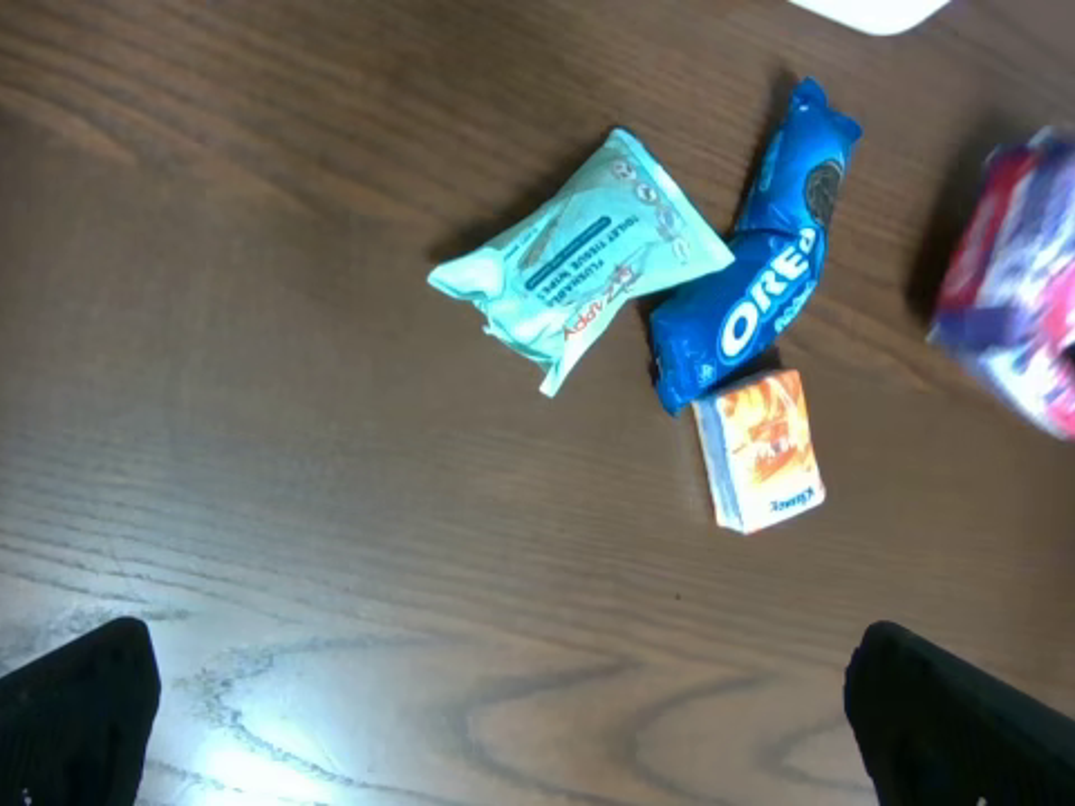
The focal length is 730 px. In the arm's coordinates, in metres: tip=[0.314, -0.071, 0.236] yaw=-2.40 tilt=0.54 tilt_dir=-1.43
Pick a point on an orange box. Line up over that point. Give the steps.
Orange box: pixel (753, 426)
Going straight down, the gripper lands at: (320, 470)
Offset right in the image ≈ 0.207 m
Offset up in the image ≈ 0.020 m
Image right, in the arm's axes = (cos(yaw), sin(yaw)) = (cos(-2.40), sin(-2.40)) = (-0.737, -0.675)
Image up, in the arm's axes = (-sin(yaw), cos(yaw)) = (0.675, -0.737)
Move = offset right × image right + offset up × image up = 0.207 × (-0.737, -0.675) + 0.020 × (0.675, -0.737) = (-0.139, -0.154) m
New position = tip + move = (0.314, -0.071) + (-0.139, -0.154) = (0.175, -0.225) m
Distance to move = √((-0.139)² + (-0.154)²) = 0.207 m
Lined up before moving (within 0.02 m)? 0.207 ≥ 0.02, so no
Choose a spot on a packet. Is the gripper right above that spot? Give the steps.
Packet: pixel (619, 238)
Going straight down, the gripper lands at: (320, 470)
Offset right in the image ≈ 0.122 m
Offset up in the image ≈ 0.104 m
Image right, in the arm's axes = (cos(yaw), sin(yaw)) = (cos(-2.40), sin(-2.40)) = (-0.737, -0.675)
Image up, in the arm's axes = (-sin(yaw), cos(yaw)) = (0.675, -0.737)
Move = offset right × image right + offset up × image up = 0.122 × (-0.737, -0.675) + 0.104 × (0.675, -0.737) = (-0.020, -0.159) m
New position = tip + move = (0.314, -0.071) + (-0.020, -0.159) = (0.294, -0.230) m
Distance to move = √((-0.020)² + (-0.159)²) = 0.160 m
Lined up (within 0.02 m)? 0.160 ≥ 0.02, so no
